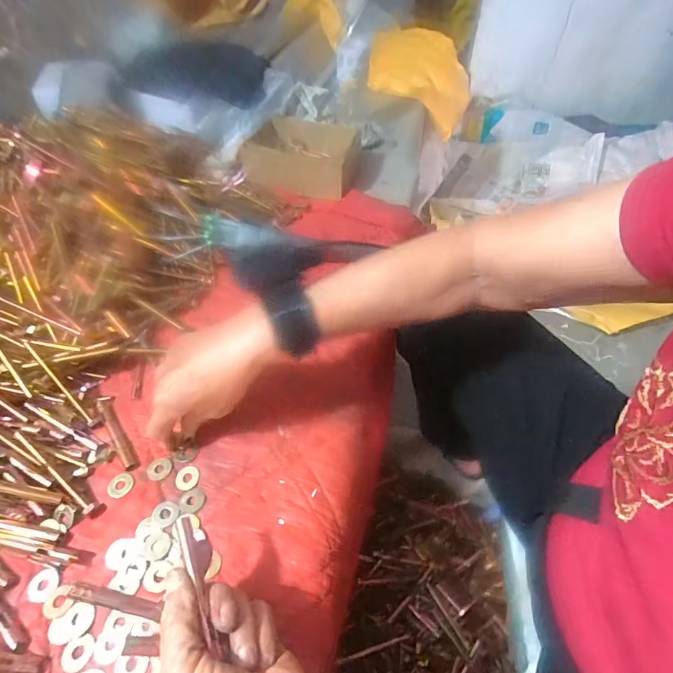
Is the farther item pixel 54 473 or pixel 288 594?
pixel 54 473

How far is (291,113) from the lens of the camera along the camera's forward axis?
80.6cm

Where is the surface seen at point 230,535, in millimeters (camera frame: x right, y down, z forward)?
(-88, 166, 335)

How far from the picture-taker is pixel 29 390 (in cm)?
39.6

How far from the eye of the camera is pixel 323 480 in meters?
0.367

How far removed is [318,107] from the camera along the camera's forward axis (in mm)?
805

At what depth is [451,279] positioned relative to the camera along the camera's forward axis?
31.8cm

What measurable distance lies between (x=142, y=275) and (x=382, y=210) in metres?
0.383

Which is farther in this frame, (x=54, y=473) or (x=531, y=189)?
(x=531, y=189)

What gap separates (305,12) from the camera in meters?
0.858

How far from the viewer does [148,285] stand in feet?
1.681

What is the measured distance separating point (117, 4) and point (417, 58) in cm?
89.5

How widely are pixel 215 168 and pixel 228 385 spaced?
52.8 cm

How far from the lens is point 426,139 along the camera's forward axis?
110.9 cm

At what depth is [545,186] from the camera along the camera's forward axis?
4.741 feet

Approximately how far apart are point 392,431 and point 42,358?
616 millimetres

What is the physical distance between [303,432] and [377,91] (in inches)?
34.49

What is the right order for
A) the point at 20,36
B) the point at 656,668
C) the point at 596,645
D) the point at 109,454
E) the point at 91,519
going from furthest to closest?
the point at 20,36, the point at 109,454, the point at 91,519, the point at 596,645, the point at 656,668

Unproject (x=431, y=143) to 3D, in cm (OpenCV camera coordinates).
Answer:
(26.7, -53.9, 112.8)

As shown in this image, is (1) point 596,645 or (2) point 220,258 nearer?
(1) point 596,645

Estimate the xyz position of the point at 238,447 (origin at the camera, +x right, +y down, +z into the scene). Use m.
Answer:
(-0.093, 0.105, 0.384)

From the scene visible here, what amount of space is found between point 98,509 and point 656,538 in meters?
0.410

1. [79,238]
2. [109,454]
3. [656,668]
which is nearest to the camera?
[656,668]
